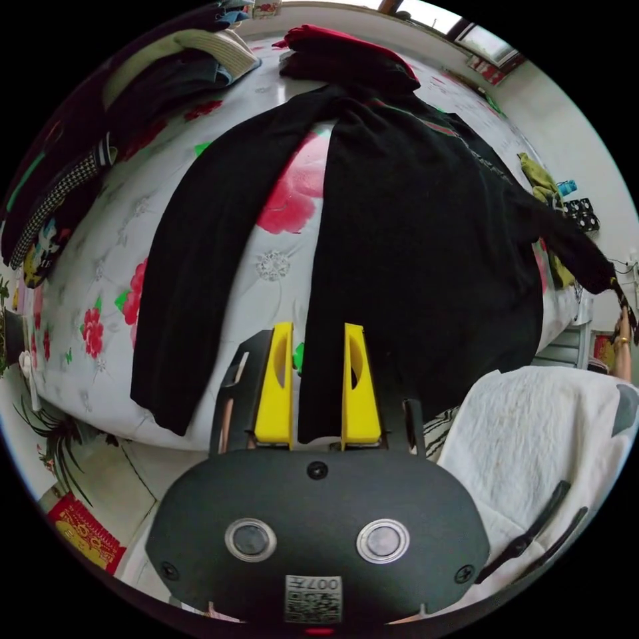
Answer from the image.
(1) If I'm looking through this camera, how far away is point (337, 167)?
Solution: Looks like 0.213 meters.
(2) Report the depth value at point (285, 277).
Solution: Point (285, 277) sits about 0.215 meters away.
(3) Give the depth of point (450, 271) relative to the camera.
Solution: I'd say 0.233 meters.
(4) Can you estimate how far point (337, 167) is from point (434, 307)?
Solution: 0.243 meters or so.
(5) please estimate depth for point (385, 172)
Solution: About 0.215 meters from the camera.
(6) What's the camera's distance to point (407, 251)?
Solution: Estimated at 0.224 meters.
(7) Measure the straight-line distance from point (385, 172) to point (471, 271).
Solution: roughly 0.205 meters
